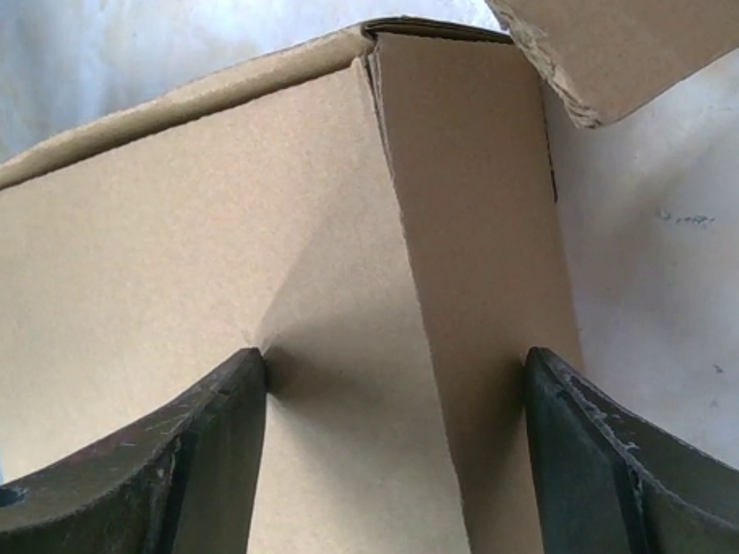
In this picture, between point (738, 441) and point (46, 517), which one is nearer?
point (46, 517)

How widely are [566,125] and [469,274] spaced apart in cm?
5.1

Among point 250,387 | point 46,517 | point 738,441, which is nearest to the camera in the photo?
point 46,517

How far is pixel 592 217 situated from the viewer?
161 mm

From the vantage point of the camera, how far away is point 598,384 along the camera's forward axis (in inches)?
6.68

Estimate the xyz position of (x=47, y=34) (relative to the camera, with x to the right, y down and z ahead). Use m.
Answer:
(-0.133, -0.100, 0.296)

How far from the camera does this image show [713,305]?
0.15 meters

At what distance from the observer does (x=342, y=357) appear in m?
0.14

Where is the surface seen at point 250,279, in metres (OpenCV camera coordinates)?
(-0.024, 0.000, 0.145)

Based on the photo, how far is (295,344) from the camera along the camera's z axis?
14.1 centimetres

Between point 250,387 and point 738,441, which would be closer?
point 250,387

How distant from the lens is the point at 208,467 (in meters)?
0.10

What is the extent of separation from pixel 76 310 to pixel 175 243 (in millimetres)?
44

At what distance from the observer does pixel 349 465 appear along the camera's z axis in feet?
0.46

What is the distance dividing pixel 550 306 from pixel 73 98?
0.743ft

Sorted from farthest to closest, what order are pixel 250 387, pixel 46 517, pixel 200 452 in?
pixel 250 387 → pixel 200 452 → pixel 46 517

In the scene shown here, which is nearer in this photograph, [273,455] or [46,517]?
[46,517]

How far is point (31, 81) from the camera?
1.026 feet

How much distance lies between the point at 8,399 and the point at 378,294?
0.466 ft

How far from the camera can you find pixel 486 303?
0.454 feet

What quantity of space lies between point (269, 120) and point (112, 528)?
0.08 meters

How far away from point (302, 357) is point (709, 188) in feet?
0.30

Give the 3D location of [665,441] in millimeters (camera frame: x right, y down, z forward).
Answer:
(40, 22, 93)
